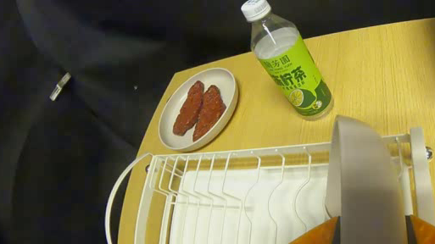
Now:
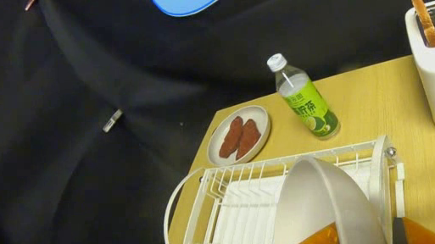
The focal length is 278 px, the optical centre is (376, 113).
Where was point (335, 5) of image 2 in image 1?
out of view
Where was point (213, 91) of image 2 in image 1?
[172, 50]
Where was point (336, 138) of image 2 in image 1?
[327, 119]
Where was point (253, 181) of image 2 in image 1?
[217, 173]
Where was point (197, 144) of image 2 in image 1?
[148, 115]
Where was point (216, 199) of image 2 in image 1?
[168, 196]
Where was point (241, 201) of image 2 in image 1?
[201, 199]
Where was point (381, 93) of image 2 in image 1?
[387, 64]
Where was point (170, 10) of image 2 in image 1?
out of view
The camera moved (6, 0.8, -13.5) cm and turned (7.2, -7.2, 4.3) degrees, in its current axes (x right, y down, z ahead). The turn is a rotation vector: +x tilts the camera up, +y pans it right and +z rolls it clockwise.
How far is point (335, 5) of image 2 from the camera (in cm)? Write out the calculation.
In image 1: out of view, so can't triangulate
Estimated depth ≈ 60.0 cm
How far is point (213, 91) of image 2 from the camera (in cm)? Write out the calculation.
In image 1: (172, 50)
Lens distortion: too large to triangulate
Estimated depth ≈ 77.2 cm
